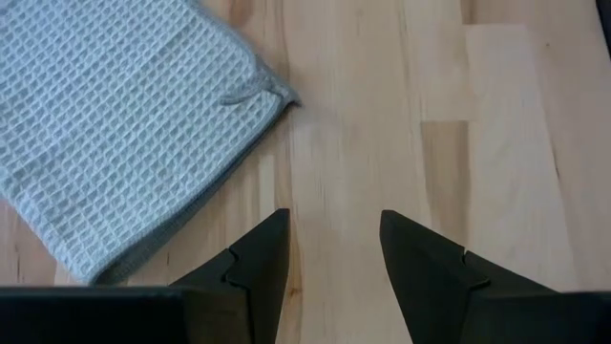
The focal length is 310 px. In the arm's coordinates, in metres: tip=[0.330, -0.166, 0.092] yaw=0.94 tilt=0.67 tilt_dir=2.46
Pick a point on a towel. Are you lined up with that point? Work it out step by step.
Towel: at (143, 98)
Where the gripper would land if lowered straight down: (320, 249)
Offset right in the picture ~ -0.117 m
Offset up in the picture ~ 0.096 m
Picture right, in the arm's axes = (cos(yaw), sin(yaw)) = (cos(0.94), sin(0.94)) = (0.590, 0.808)
Picture up, in the arm's axes = (-sin(yaw), cos(yaw)) = (-0.808, 0.590)
Move = offset right * picture right + offset up * picture up = -0.117 * (0.590, 0.808) + 0.096 * (-0.808, 0.590) = (-0.147, -0.038) m
New position = tip + move = (0.330, -0.166) + (-0.147, -0.038) = (0.183, -0.204) m
Length of the move = sqrt((-0.147)**2 + (-0.038)**2) = 0.152 m
Lined up (within 0.02 m)? 0.152 >= 0.02, so no
